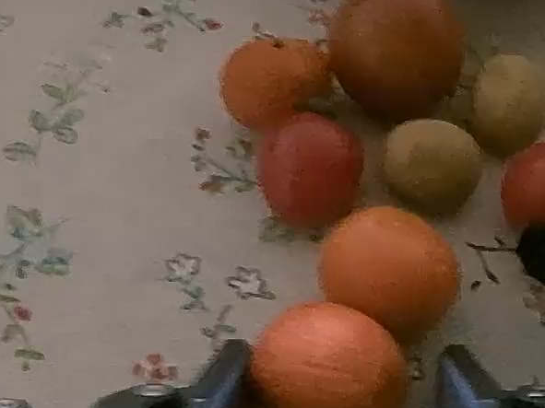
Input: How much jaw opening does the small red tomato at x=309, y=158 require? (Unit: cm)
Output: 3 centimeters
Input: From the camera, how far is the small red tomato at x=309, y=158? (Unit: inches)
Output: 7 inches
